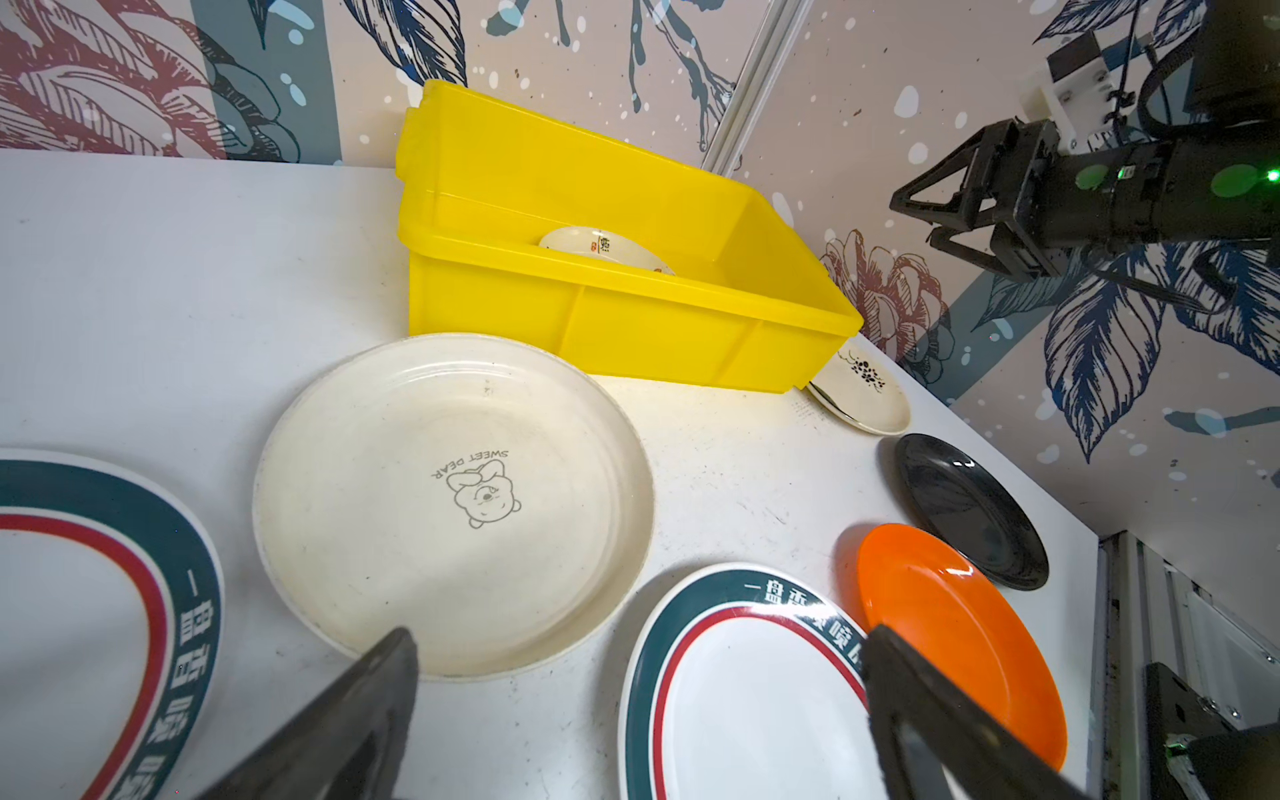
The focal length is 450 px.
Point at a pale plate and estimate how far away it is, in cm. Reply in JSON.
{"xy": [455, 487], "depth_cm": 26.0}
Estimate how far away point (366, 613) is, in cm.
20.4
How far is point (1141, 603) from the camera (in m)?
0.445
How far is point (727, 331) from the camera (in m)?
0.366
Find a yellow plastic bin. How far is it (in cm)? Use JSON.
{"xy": [504, 173], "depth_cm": 45.2}
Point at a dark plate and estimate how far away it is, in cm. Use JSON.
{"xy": [967, 509], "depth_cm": 42.4}
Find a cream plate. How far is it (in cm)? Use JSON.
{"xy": [855, 387], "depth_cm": 51.3}
